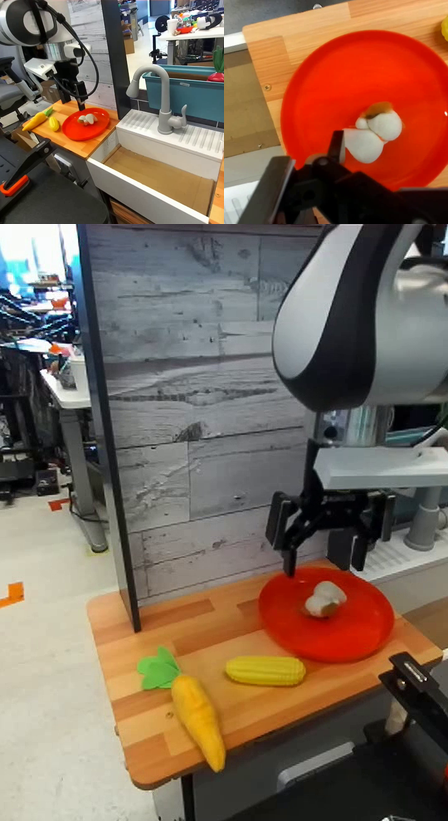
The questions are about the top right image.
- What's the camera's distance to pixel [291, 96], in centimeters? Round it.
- 26 centimeters, roughly.
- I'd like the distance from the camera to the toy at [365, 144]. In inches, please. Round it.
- The camera is 9 inches from the toy at [365, 144].
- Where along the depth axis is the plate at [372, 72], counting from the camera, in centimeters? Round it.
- The plate at [372, 72] sits about 25 centimeters away.
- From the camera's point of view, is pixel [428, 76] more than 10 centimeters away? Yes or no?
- Yes.
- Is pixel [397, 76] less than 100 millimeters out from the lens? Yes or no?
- No.
